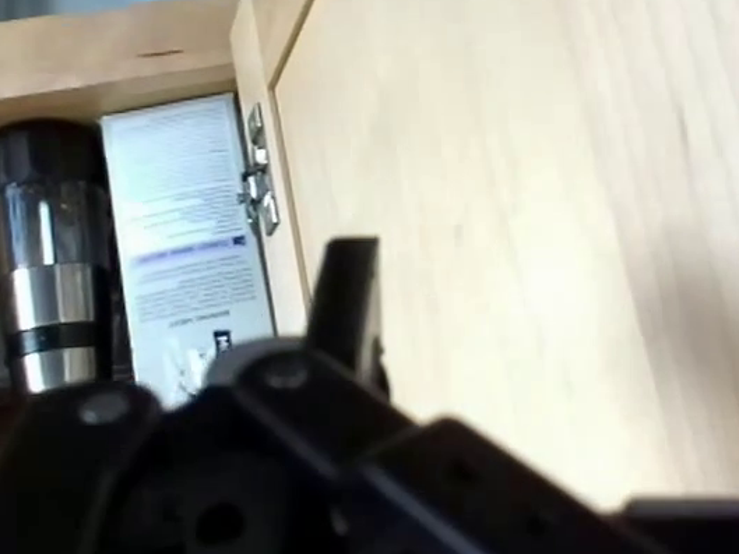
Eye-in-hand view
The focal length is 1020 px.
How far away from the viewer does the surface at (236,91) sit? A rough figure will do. 54 centimeters.
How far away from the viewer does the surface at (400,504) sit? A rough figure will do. 9 centimeters.
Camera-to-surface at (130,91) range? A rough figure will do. 52 centimeters.
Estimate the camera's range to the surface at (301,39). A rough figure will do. 39 centimeters.
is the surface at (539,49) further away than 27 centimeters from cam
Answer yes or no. No.
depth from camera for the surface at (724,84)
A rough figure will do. 15 centimeters.
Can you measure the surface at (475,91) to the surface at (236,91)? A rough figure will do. 31 centimeters.
